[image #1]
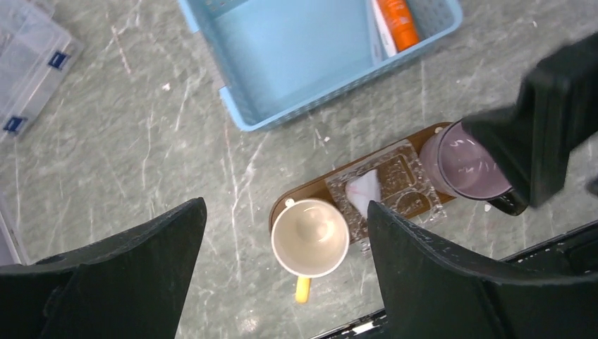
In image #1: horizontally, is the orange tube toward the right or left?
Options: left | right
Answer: right
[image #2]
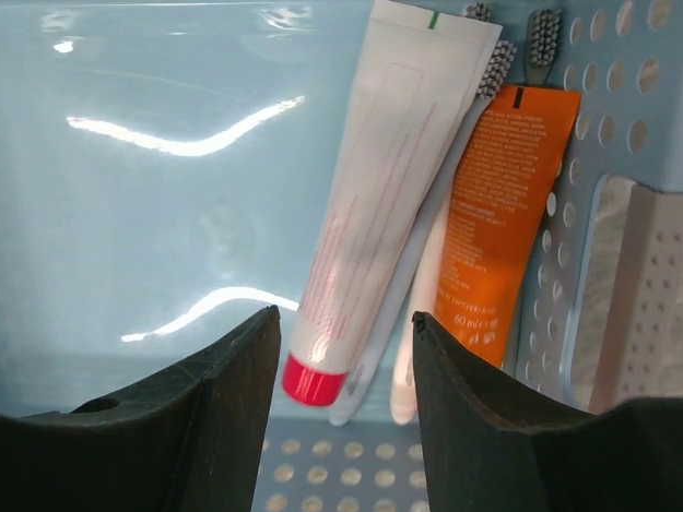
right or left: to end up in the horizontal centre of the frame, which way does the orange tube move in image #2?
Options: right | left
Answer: left
